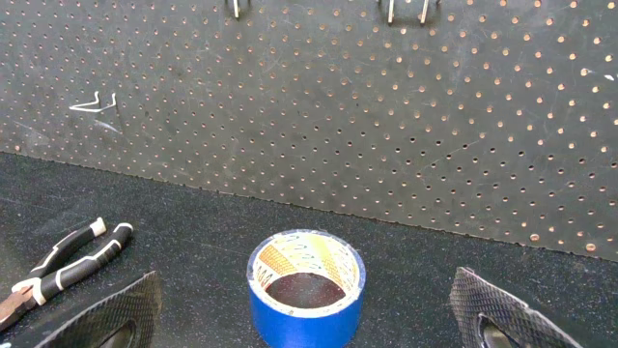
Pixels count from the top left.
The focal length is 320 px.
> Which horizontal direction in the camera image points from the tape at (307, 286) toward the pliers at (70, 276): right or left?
Left.
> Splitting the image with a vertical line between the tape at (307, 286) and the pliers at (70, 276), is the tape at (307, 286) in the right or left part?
Right.
